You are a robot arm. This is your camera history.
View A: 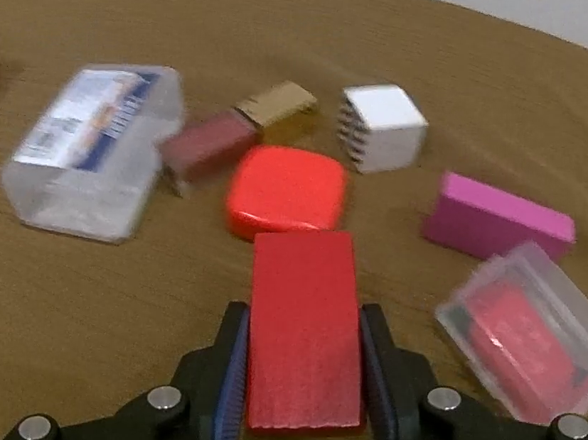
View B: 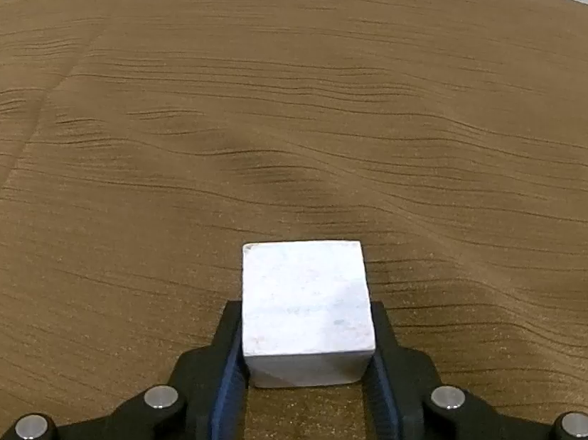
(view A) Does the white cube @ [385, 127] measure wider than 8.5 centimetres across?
no
